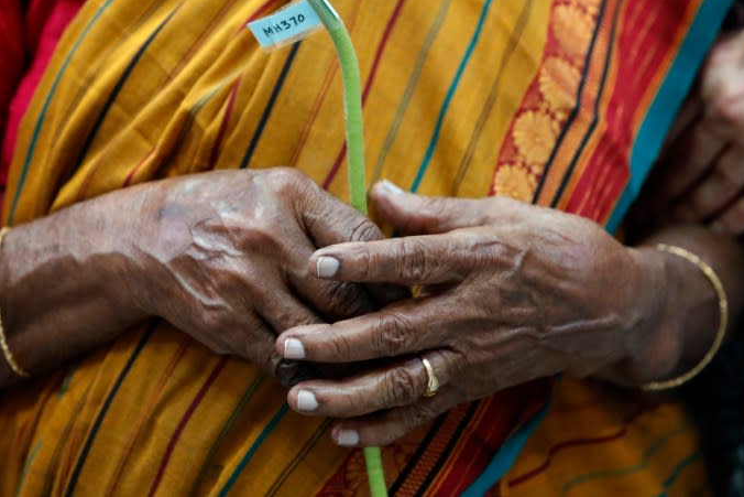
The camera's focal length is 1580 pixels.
> camera to the green flower stem at (348, 83) distance pls
25.6 inches, roughly.
> Can you measure the green flower stem at (348, 83) to the white label tag at (285, 25)?
About 1.4 inches.
